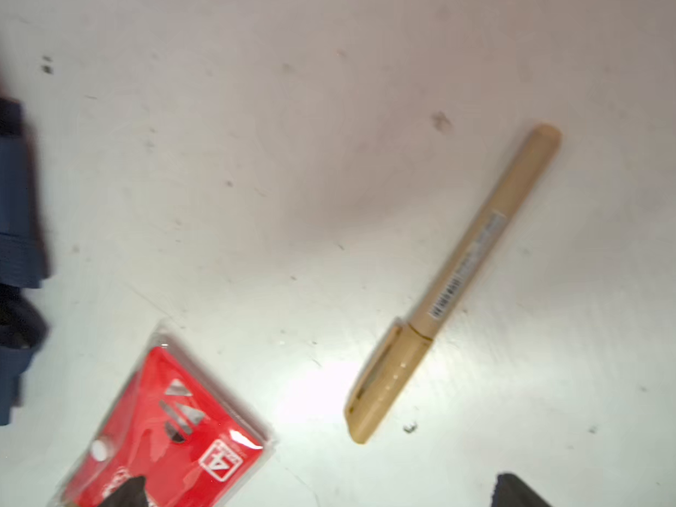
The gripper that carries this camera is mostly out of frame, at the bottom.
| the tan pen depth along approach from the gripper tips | 7 cm |
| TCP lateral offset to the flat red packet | left by 9 cm |
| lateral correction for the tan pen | right |
